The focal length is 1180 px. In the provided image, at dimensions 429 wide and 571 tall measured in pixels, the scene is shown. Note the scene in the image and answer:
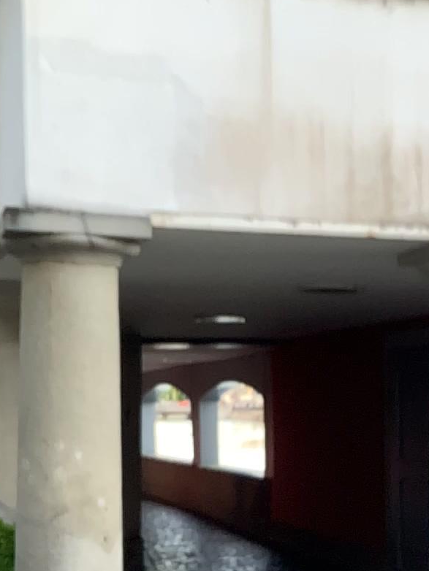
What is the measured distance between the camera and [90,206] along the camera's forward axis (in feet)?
13.8

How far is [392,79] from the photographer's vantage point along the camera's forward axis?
4.65 meters

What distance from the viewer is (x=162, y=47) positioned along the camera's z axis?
440cm

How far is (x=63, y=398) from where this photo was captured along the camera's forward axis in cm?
415

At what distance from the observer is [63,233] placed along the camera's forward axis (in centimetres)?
418

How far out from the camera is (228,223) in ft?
14.3

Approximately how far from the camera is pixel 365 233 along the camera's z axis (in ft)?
15.0

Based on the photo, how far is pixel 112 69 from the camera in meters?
4.34

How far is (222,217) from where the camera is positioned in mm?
4365
